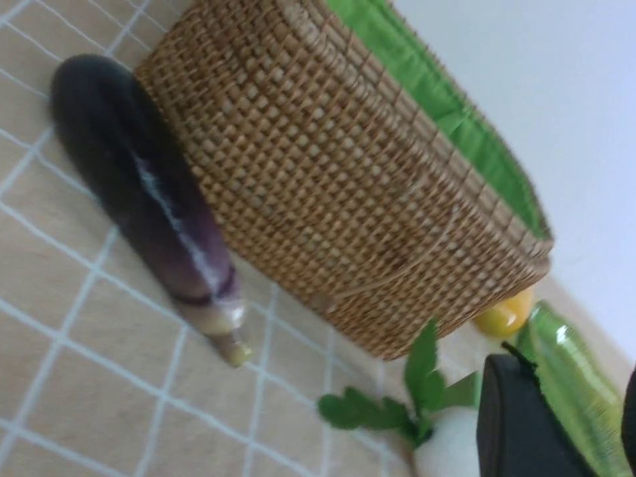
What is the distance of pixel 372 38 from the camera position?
16.25 inches

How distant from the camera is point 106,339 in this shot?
10.09 inches

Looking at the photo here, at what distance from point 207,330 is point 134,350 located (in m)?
0.04

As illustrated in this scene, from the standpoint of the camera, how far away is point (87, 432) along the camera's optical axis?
225 mm

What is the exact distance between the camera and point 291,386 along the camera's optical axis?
0.33 meters

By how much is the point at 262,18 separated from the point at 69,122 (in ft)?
0.34

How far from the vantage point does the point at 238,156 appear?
30.2 cm

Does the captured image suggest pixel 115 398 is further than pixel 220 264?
No

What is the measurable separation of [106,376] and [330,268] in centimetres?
13.8

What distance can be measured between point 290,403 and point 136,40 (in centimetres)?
27.7

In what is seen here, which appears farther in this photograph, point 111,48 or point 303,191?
point 111,48

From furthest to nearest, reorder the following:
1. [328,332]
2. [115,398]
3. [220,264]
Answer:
[328,332] → [220,264] → [115,398]

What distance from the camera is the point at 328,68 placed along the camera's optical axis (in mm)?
275

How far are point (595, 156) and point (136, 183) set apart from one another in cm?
70.9

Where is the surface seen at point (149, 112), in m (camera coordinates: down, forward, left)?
(-0.063, 0.304, 0.084)

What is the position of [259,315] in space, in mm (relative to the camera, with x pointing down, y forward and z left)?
(45, 346, 34)

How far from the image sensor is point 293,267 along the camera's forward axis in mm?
341

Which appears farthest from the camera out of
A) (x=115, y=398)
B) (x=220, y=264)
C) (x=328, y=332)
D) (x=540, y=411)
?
(x=328, y=332)

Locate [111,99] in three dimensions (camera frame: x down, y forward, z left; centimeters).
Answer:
(-6.7, 29.5, 9.9)

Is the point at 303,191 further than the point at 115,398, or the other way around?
the point at 303,191

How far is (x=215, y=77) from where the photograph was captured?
30.2 centimetres

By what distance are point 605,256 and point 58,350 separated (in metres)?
0.86

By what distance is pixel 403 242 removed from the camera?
325mm
